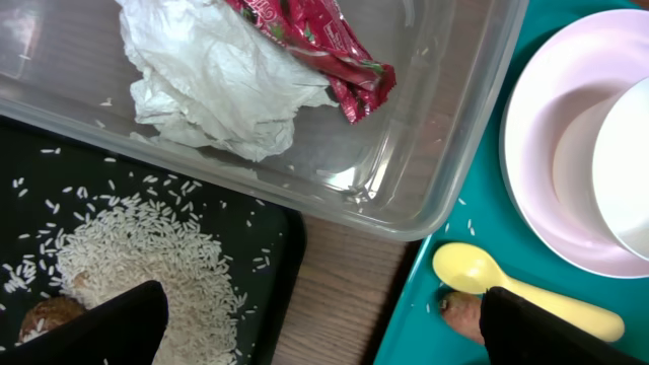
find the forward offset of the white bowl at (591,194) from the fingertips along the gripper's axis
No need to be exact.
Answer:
10cm
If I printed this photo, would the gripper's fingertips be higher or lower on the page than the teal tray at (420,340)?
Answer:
Higher
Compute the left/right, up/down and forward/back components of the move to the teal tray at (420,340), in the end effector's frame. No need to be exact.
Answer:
7cm right, 13cm down and 9cm forward
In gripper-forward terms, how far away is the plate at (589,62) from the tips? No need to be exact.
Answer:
18cm
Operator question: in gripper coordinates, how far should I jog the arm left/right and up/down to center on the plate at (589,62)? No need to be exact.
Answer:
19cm right and 5cm up
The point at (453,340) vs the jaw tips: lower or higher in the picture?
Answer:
Lower
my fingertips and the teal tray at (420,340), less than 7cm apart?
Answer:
No
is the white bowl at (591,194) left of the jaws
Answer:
No
